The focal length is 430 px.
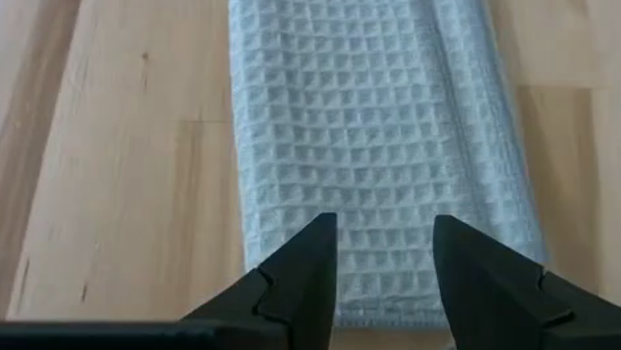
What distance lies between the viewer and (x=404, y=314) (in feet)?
0.45

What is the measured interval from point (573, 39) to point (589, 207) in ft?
0.24

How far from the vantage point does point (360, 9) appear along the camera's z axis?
0.17 metres

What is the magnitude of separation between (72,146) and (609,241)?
200 mm

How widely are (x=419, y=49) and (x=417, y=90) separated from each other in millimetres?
18

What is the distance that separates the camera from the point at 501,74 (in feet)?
0.52

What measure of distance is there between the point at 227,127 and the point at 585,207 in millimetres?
137

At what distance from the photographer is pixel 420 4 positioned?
169 millimetres

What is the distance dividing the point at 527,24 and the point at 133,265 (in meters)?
0.18

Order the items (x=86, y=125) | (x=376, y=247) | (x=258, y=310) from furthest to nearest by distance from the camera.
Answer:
(x=86, y=125) > (x=376, y=247) > (x=258, y=310)

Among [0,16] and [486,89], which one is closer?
[486,89]

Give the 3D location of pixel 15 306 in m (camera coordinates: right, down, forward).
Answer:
(-0.096, 0.043, 0.148)

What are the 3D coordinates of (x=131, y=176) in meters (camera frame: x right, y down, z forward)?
(-0.064, 0.001, 0.160)

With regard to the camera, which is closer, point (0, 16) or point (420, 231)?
point (420, 231)

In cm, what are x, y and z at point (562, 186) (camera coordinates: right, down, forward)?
(9.5, 0.4, 15.3)

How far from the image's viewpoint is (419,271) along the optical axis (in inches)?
5.42

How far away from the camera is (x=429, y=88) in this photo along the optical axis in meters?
0.15

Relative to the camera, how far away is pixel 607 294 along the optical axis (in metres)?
0.14

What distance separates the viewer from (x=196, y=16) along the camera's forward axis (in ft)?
0.59

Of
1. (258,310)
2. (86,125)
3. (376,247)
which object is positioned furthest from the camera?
(86,125)

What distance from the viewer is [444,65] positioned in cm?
16.1

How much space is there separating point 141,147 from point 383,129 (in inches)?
3.52

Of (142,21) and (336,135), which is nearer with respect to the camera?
(336,135)
